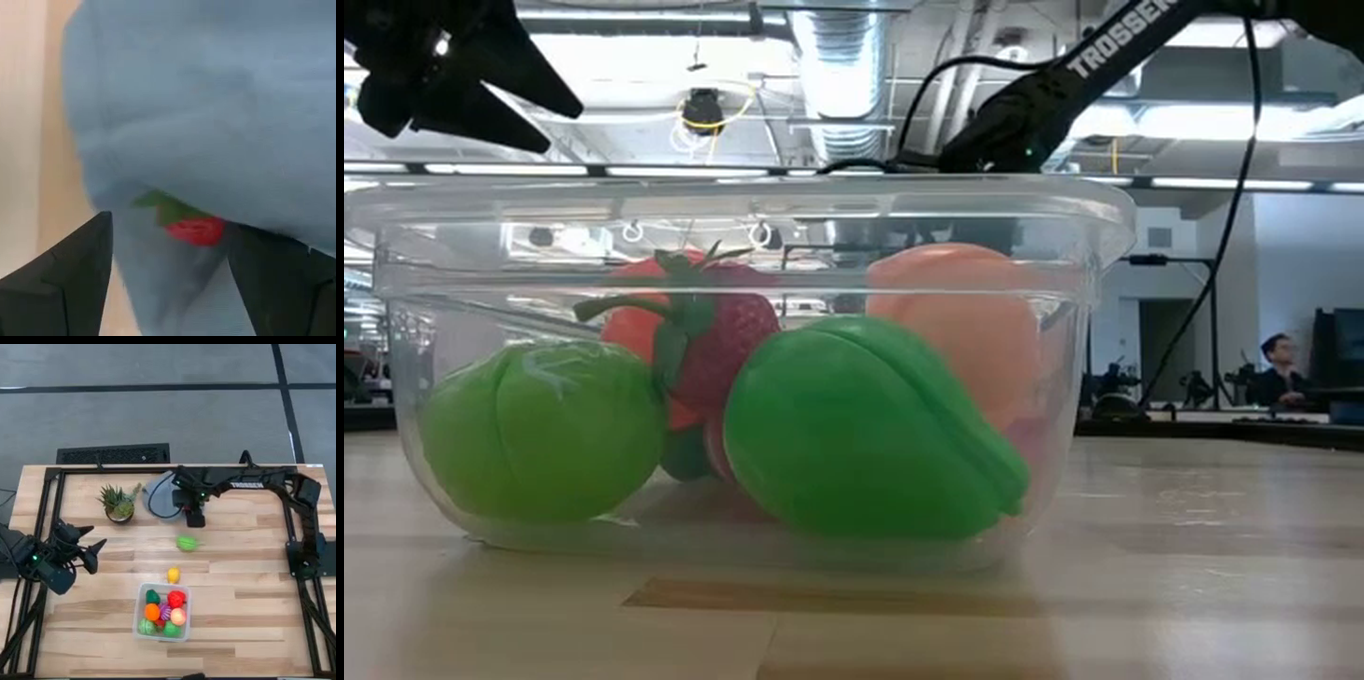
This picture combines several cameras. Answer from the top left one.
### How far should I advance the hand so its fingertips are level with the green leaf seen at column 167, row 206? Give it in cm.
~1.1 cm

